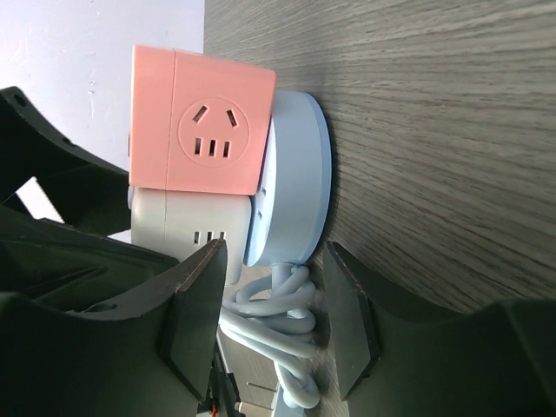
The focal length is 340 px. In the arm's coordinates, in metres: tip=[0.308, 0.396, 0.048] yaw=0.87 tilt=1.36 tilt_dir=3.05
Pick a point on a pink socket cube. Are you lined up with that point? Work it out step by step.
Pink socket cube: at (201, 108)
Where the gripper would land if it went straight down: (337, 247)
Offset right in the image: about 0.002 m
Offset up in the image: about 0.058 m
Image right, in the arm's axes = (cos(yaw), sin(yaw)) = (cos(0.87), sin(0.87)) = (0.645, 0.764)
Image up, in the arm's axes = (-sin(yaw), cos(yaw)) = (-0.764, 0.645)
Move = offset right * image right + offset up * image up = 0.002 * (0.645, 0.764) + 0.058 * (-0.764, 0.645) = (-0.043, 0.039) m
Goal = tip + move = (0.308, 0.396) + (-0.043, 0.039) = (0.265, 0.435) m
Distance to move = sqrt((-0.043)^2 + 0.039^2) = 0.058 m
Lined up (within 0.02 m)? 0.058 >= 0.02, so no
